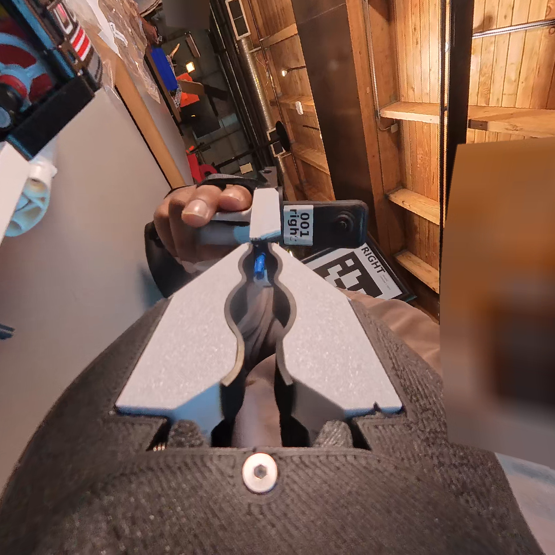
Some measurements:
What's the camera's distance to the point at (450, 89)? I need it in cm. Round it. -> Approx. 258 cm
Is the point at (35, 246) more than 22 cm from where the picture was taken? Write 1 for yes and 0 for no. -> 0
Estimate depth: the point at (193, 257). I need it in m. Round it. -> Approx. 0.24 m
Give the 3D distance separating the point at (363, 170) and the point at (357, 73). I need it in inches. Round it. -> Approx. 48 in
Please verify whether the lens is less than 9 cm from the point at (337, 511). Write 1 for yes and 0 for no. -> 1
